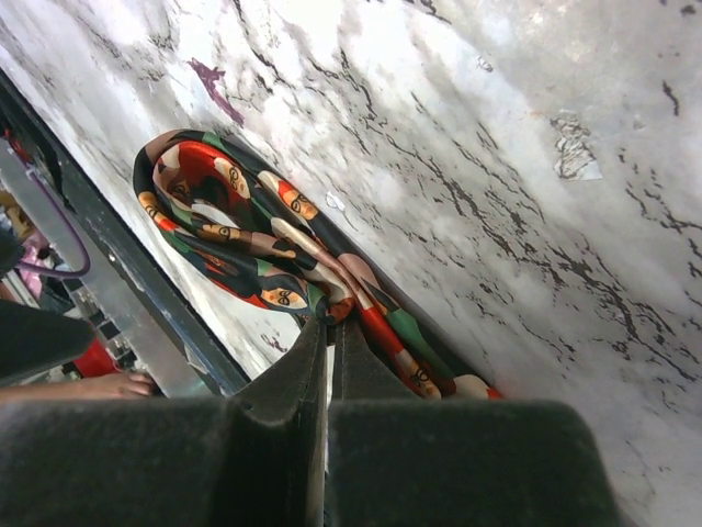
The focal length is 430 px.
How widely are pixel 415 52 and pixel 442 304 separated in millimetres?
63

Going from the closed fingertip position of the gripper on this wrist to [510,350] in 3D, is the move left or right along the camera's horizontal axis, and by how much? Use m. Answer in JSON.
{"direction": "right", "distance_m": 0.045}

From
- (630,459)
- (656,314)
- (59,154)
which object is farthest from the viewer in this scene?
(59,154)

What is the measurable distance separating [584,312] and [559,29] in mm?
53

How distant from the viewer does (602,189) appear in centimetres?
7.1

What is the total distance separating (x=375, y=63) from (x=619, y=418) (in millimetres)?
94

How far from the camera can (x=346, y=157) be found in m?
0.112

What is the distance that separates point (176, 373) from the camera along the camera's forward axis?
1.779 feet

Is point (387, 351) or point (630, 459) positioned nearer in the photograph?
point (630, 459)

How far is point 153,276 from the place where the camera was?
0.358m

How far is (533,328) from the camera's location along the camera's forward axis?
0.098 metres

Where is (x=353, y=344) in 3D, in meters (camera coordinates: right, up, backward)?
(0.000, -0.020, -0.110)

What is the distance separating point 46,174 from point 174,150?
0.358m

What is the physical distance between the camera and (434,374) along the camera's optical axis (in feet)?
0.416

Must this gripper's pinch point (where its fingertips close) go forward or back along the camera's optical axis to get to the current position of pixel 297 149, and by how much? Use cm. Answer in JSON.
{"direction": "back", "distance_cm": 2.5}

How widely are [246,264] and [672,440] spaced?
4.58 inches

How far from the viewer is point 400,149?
0.098 m

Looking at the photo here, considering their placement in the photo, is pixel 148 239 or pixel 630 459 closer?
pixel 630 459

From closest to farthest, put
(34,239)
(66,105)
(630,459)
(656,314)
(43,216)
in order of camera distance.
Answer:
(656,314) < (630,459) < (66,105) < (43,216) < (34,239)

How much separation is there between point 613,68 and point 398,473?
6.3 centimetres

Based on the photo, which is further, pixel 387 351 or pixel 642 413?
pixel 387 351

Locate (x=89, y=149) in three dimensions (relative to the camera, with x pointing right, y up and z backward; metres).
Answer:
(-0.178, 0.078, -0.286)

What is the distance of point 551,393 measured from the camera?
105mm

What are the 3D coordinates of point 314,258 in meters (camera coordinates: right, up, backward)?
(-0.012, 0.002, -0.136)

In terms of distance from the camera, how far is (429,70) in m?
0.082

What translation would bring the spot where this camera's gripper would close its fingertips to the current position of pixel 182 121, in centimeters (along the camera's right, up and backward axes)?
(-6.0, 7.6, -1.7)

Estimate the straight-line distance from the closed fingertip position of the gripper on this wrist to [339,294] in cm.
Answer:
1.8
